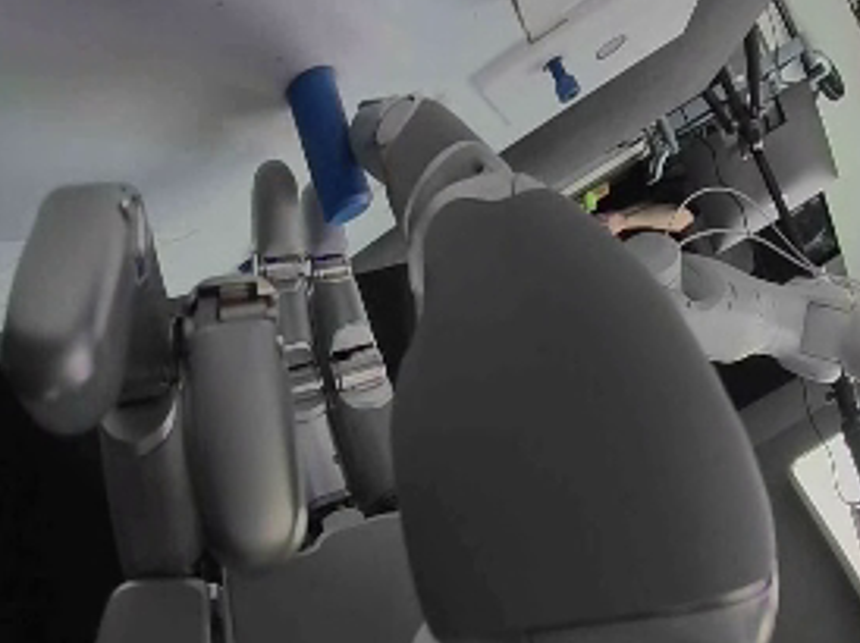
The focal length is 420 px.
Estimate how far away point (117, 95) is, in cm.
9.5
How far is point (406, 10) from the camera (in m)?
0.138
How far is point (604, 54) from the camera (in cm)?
24.5
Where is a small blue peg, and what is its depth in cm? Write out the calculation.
Pixel: (324, 139)
Edges: (306, 70), (351, 217)
Apparent span = sqrt((351 - 306)**2 + (217 - 70)**2) = 154 px
Real span ~ 4.2 cm
Depth = focal length * real span / apparent span = 420 * 4.2 / 154 = 11.5 cm
